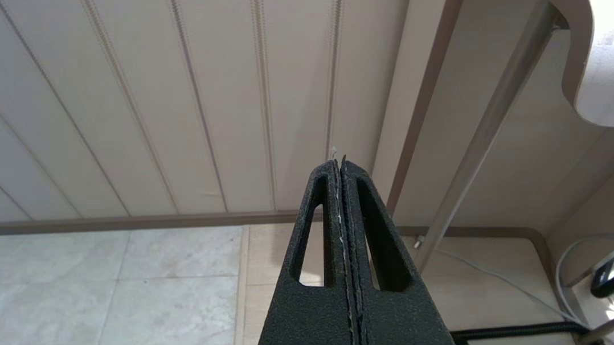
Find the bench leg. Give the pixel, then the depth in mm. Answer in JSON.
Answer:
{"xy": [487, 130], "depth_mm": 372}

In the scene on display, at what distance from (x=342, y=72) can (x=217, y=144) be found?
31.1 cm

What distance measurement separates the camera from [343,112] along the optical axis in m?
0.746

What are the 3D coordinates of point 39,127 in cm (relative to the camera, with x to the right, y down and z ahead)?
(-55.0, -9.1, 75.2)

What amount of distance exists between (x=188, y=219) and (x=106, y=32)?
0.523 meters

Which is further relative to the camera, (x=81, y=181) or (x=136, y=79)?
(x=81, y=181)

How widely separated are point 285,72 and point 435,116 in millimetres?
289

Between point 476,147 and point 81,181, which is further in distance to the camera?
point 81,181

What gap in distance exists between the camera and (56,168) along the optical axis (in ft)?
2.766

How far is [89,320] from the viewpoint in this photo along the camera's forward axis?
0.844 metres

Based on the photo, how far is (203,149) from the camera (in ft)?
2.658

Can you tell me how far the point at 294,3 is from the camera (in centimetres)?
58.3

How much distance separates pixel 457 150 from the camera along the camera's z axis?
2.546ft

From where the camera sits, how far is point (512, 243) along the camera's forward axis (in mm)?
965

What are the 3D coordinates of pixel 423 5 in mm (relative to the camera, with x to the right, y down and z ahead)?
(149, -215, 488)

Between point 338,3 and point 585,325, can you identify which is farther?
point 585,325

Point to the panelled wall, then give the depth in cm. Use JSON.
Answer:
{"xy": [140, 91], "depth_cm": 69.4}

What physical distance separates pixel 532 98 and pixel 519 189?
0.275m

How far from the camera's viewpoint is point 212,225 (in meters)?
0.994
